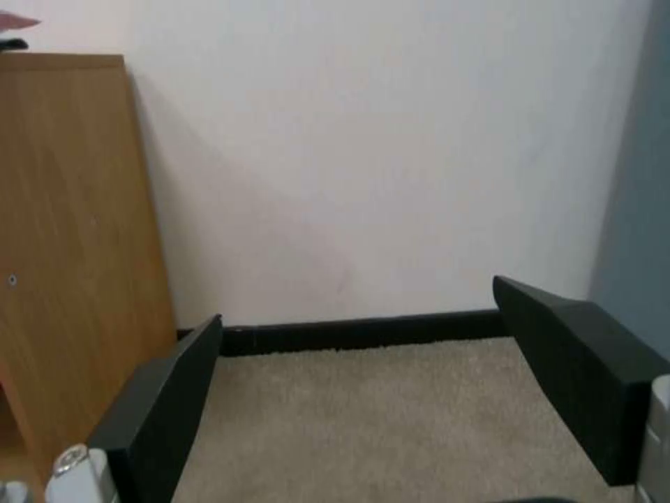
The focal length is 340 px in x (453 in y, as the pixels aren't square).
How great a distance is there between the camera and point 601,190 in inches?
24.33

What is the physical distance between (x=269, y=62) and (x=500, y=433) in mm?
587

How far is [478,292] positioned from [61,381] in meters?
0.672

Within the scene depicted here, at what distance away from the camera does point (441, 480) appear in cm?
49.6

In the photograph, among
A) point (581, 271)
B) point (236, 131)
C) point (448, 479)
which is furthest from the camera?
point (581, 271)

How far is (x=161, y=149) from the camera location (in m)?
0.578

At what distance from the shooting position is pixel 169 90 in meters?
0.550

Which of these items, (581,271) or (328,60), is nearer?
(328,60)

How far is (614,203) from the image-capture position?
60.9 cm

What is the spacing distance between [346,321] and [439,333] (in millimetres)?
194

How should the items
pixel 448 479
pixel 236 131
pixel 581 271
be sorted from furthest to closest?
1. pixel 581 271
2. pixel 236 131
3. pixel 448 479

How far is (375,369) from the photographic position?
666 millimetres

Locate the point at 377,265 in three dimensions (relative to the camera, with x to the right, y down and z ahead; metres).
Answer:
(0.079, 0.018, 0.655)

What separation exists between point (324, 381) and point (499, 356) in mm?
352

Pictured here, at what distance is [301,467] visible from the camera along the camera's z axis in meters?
0.521

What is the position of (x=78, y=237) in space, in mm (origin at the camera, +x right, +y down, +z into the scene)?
(-323, -14, 419)

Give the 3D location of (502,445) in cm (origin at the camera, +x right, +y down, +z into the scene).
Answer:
(26.4, 23.0, 53.4)

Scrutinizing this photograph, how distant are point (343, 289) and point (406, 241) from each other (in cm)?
14.1

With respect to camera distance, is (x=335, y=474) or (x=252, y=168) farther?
(x=252, y=168)

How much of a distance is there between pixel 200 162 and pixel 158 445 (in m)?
0.551

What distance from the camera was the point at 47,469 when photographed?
366 millimetres

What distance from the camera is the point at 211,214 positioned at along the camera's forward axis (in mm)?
616

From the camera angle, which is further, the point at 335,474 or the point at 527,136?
the point at 527,136
